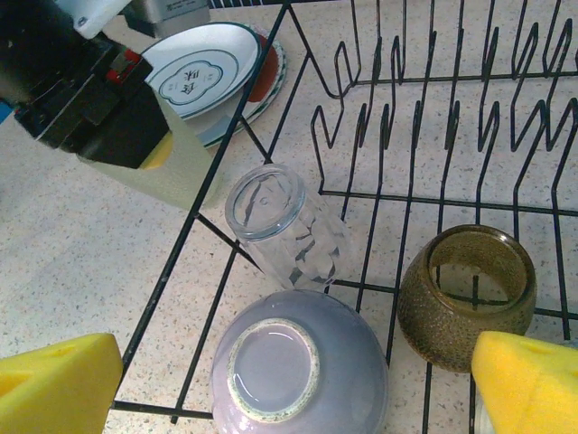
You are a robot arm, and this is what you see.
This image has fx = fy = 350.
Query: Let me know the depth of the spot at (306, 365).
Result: 7.1 inches
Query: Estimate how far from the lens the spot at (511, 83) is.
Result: 13.7 inches
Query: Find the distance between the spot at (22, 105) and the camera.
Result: 7.1 inches
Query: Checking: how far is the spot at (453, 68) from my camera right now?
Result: 15.0 inches
